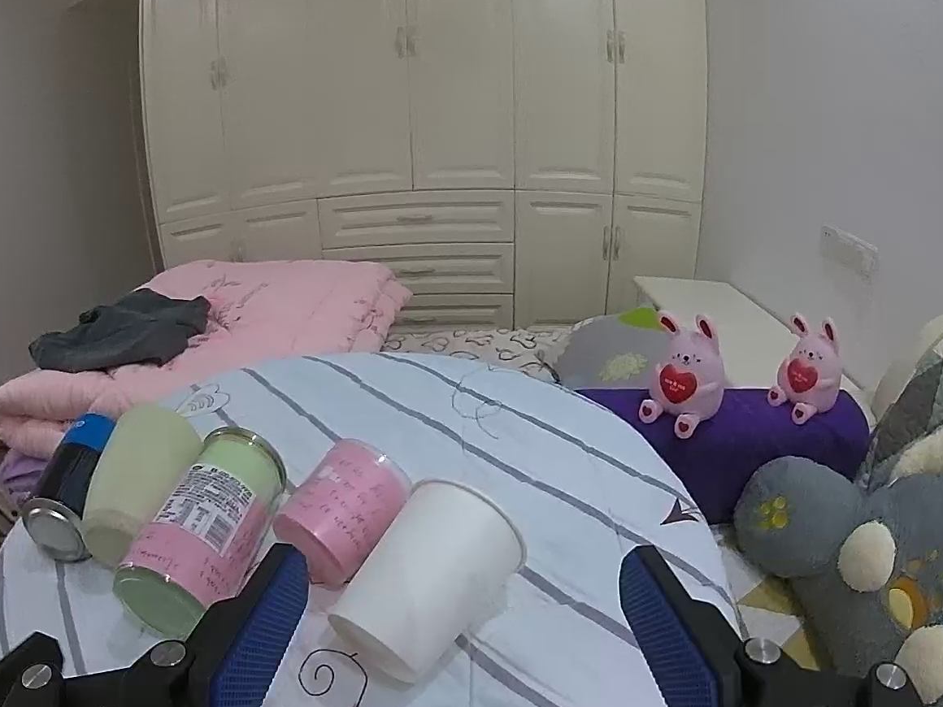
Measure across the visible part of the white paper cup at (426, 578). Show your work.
Actual span: about 5.9 cm
Endpoints: (380, 540), (476, 619)
Span in the image = sqrt((476 - 380)^2 + (619 - 540)^2) = 124 px
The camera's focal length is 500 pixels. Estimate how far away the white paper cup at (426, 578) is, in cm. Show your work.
Distance = focal length * actual span / span in the image = 500 * 5.9 / 124 = 23.8 cm
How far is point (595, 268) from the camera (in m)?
1.97
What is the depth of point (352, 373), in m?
0.50
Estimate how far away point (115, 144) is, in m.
2.42
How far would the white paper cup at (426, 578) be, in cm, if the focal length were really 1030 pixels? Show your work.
Distance = focal length * actual span / span in the image = 1030 * 5.9 / 124 = 49.0 cm
